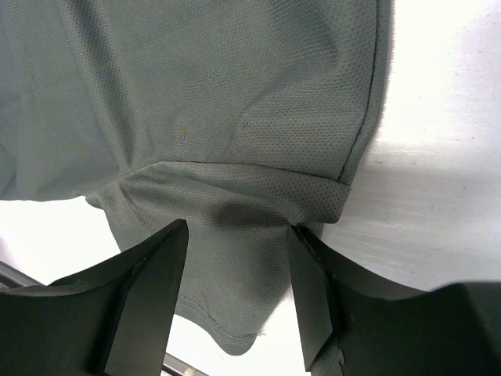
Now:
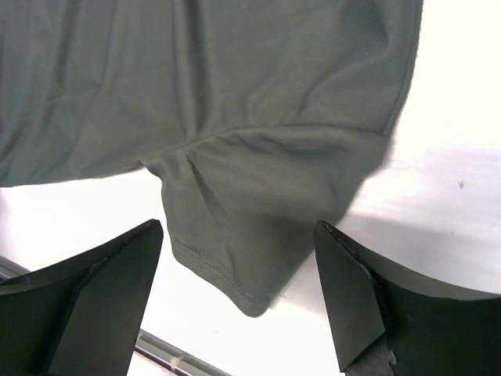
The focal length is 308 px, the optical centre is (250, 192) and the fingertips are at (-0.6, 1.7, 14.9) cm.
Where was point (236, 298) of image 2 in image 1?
[215, 336]
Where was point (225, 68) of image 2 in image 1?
[140, 81]
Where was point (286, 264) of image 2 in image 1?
[262, 301]
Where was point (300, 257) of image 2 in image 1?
[275, 294]
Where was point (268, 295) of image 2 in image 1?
[248, 333]
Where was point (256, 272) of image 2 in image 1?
[231, 311]
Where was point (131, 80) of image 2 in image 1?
[47, 93]
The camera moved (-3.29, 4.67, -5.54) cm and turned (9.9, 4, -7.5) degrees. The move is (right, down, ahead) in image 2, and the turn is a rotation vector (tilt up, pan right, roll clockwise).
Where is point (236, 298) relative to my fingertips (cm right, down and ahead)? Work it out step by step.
Match in image 1: (215, 336)
Lens distortion: small
Without the rotation = (215, 336) rotated by (-9.9, -4, 7.5) degrees = (164, 401)
Parallax in y = 401 - 298 = 103 px
Pixels from centre = 401 - 192 = 209 px
Depth = (focal length * move down - pixels from centre * move ahead) / parallax = (308 * 4.67 - 209 * (-5.54)) / 103 = (1438.36 - (-1157.86)) / 103 = 2596.22 / 103 = 25.2 cm
Right of the camera = (x - centre x) * depth / focal length = (236 - 250) * 25.2 / 308 = -1.1 cm
Down from the camera = (y - centre y) * depth / focal length = (298 - 192) * 25.2 / 308 = 8.7 cm
From the fingertips = (right, down, depth) - fingertips = (-1.1, 8.7, 25.2) - (-0.6, 1.7, 14.9) = (-0.5, 7.0, 10.3) cm
Is that point where the fingertips would close? no
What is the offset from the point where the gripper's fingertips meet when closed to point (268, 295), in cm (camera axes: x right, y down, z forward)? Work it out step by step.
Match in image 1: (248, 333)
Lens distortion: small
Without the rotation = (248, 333) rotated by (-9.9, -4, 7.5) degrees = (201, 401)
Parallax in y = 401 - 295 = 106 px
Pixels from centre = 401 - 192 = 209 px
Depth = (focal length * move down - pixels from centre * move ahead) / parallax = (308 * 4.67 - 209 * (-5.54)) / 106 = (1438.36 - (-1157.86)) / 106 = 2596.22 / 106 = 24.5 cm
Right of the camera = (x - centre x) * depth / focal length = (268 - 250) * 24.5 / 308 = 1.4 cm
Down from the camera = (y - centre y) * depth / focal length = (295 - 192) * 24.5 / 308 = 8.2 cm
From the fingertips = (right, down, depth) - fingertips = (1.4, 8.2, 24.5) - (-0.6, 1.7, 14.9) = (2.0, 6.5, 9.6) cm
Is that point where the fingertips would close? no
